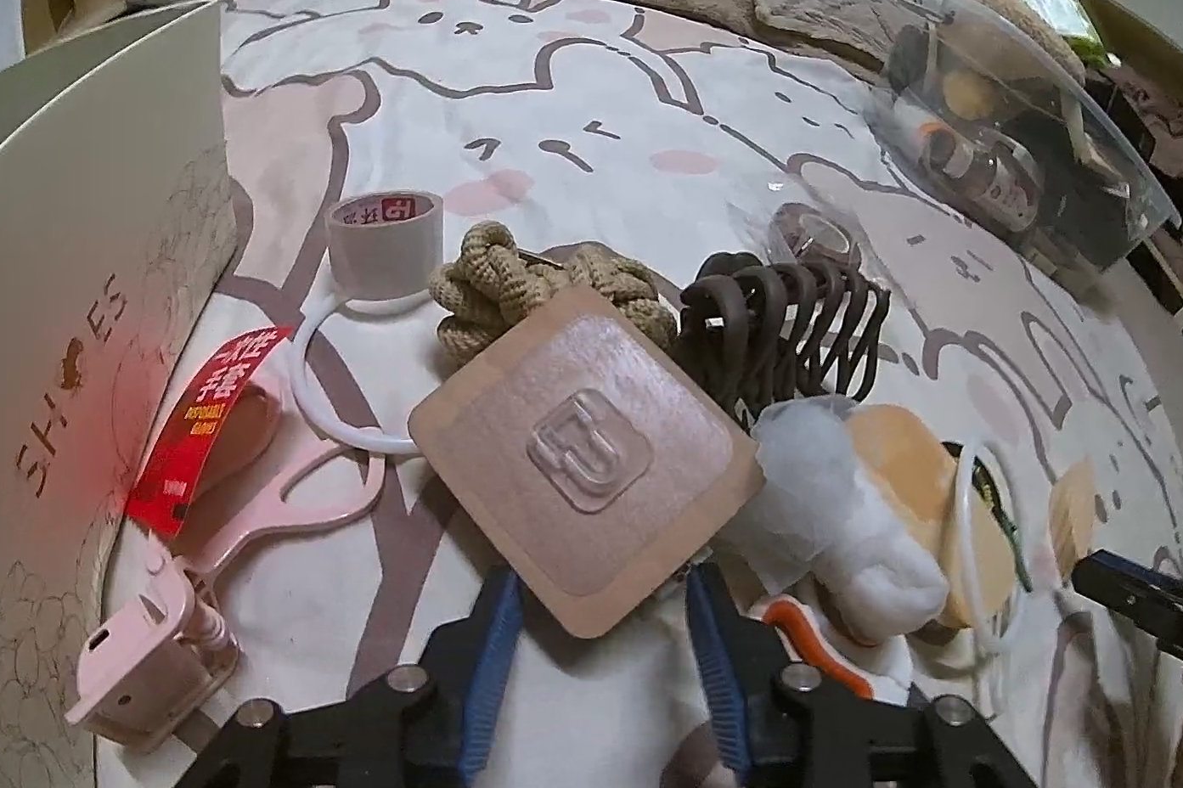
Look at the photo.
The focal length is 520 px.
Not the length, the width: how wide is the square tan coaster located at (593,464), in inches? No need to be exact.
3 inches.

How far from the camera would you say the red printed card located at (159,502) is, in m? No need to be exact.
0.10 meters.

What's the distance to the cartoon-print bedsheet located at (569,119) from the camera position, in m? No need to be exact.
0.28 meters.

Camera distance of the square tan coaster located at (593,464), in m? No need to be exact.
0.12 meters.

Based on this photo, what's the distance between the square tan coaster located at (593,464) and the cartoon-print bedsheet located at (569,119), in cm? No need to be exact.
26 centimeters.

